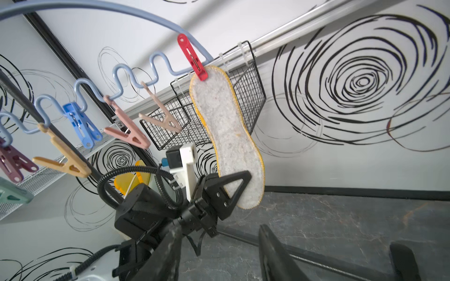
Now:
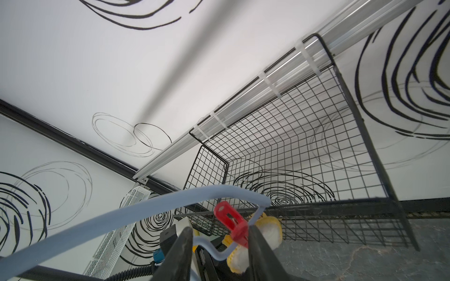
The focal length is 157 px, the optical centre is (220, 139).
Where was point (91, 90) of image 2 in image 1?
[111, 27]
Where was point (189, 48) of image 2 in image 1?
[186, 23]
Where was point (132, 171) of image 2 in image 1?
[112, 112]
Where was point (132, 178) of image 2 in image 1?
[111, 117]
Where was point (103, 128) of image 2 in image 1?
[105, 63]
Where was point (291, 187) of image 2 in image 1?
hidden
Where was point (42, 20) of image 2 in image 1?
out of view
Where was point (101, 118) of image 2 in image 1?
[108, 52]
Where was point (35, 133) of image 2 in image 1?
[45, 44]
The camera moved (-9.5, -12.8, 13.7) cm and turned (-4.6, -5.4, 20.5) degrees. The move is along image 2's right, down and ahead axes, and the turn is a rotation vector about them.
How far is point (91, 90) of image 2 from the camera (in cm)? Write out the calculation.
In image 1: (111, 27)
Lens distortion: small, but non-square pixels can throw off triangulation
Depth by eye ≈ 36.0 cm
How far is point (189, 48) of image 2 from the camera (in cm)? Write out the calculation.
In image 1: (186, 23)
Lens distortion: small, but non-square pixels can throw off triangulation
Depth by eye ≈ 23.7 cm
